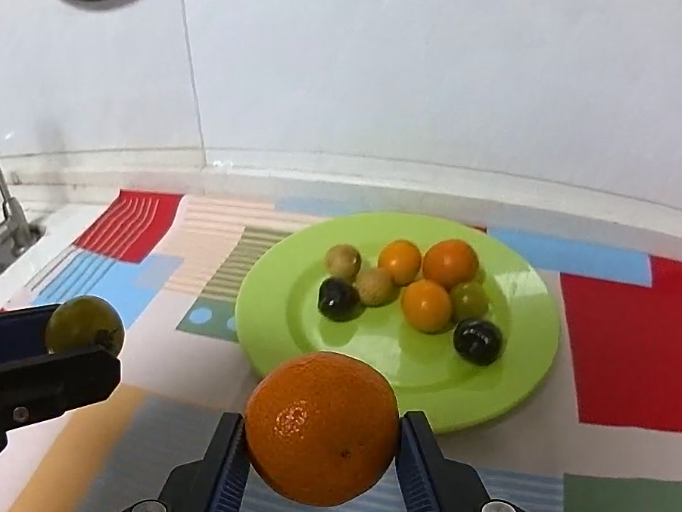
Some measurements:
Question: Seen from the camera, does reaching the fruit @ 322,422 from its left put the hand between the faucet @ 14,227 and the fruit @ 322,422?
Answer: Yes

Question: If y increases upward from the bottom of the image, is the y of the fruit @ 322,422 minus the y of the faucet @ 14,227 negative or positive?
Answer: Negative

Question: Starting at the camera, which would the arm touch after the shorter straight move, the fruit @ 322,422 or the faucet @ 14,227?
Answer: The fruit

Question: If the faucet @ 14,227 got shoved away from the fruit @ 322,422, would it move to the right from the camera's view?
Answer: No

